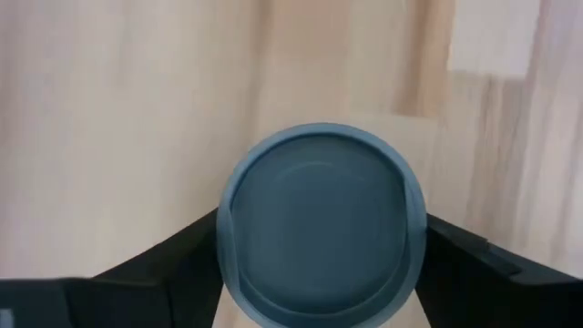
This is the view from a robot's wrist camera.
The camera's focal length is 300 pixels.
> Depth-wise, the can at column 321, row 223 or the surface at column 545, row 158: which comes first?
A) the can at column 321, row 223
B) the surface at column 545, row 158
A) the can at column 321, row 223
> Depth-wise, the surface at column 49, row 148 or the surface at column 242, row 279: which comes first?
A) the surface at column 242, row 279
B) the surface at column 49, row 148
A) the surface at column 242, row 279
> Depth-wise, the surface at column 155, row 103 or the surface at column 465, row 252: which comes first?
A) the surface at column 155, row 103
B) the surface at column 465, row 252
B) the surface at column 465, row 252
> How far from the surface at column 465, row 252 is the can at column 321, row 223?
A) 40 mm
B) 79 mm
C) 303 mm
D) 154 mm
A) 40 mm
